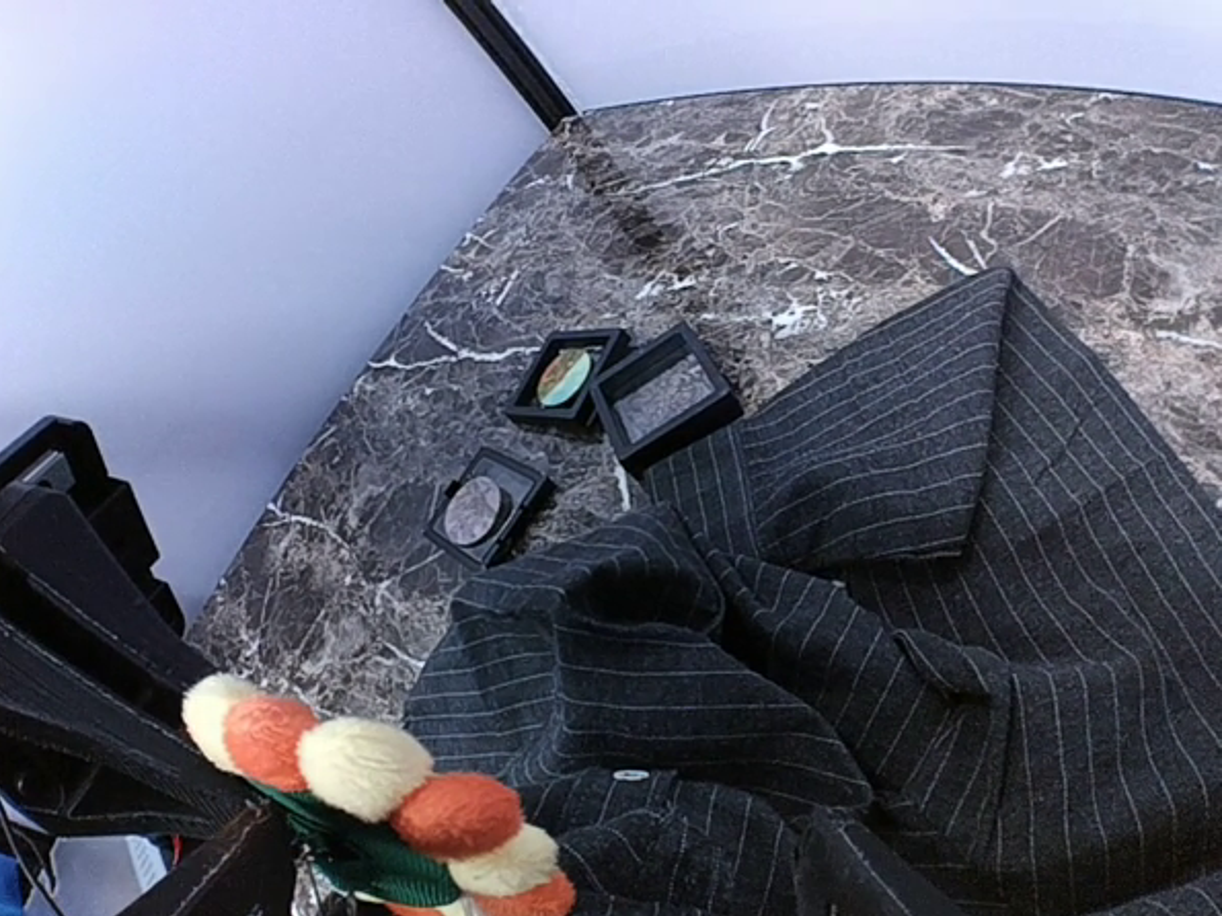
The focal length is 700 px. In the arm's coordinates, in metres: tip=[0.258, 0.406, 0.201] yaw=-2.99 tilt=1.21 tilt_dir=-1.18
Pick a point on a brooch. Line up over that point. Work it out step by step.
Brooch: pixel (391, 812)
Going straight down, the gripper lands at: (548, 851)
Error right in the picture ≈ -0.012 m
Error up in the picture ≈ 0.003 m
Picture right, in the arm's axes = (cos(yaw), sin(yaw)) = (cos(-2.99), sin(-2.99)) = (-0.989, -0.151)
Picture up, in the arm's axes = (-sin(yaw), cos(yaw)) = (0.151, -0.989)
Move = error right * picture right + error up * picture up = -0.012 * (-0.989, -0.151) + 0.003 * (0.151, -0.989) = (0.012, -0.001) m
Goal = tip + move = (0.258, 0.406) + (0.012, -0.001) = (0.270, 0.405) m
Distance to move = sqrt(0.012^2 + (-0.001)^2) = 0.012 m
Already lined up (within 0.02 m)? 0.012 < 0.02, so yes
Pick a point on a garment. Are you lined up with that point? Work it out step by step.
Garment: pixel (894, 578)
Going straight down, the gripper lands at: (548, 851)
Error right in the picture ≈ 0.055 m
Error up in the picture ≈ 0.119 m
Picture right, in the arm's axes = (cos(yaw), sin(yaw)) = (cos(-2.99), sin(-2.99)) = (-0.989, -0.151)
Picture up, in the arm's axes = (-sin(yaw), cos(yaw)) = (0.151, -0.989)
Move = error right * picture right + error up * picture up = 0.055 * (-0.989, -0.151) + 0.119 * (0.151, -0.989) = (-0.036, -0.126) m
Goal = tip + move = (0.258, 0.406) + (-0.036, -0.126) = (0.222, 0.280) m
Distance to move = sqrt((-0.036)^2 + (-0.126)^2) = 0.131 m
Lined up (within 0.02 m)? 0.131 >= 0.02, so no
